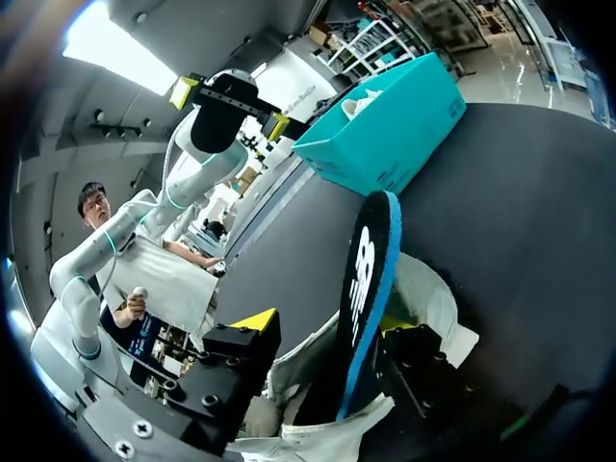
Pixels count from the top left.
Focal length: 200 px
The image puts the spot at (422, 336) at a depth of 7 cm.
The camera sees the spot at (225, 217) at a depth of 408 cm.
The distance between the camera and the spot at (175, 367) comes out to 253 cm.
Looking at the spot at (226, 229) and the spot at (298, 129), what sits nearer the lens is the spot at (298, 129).
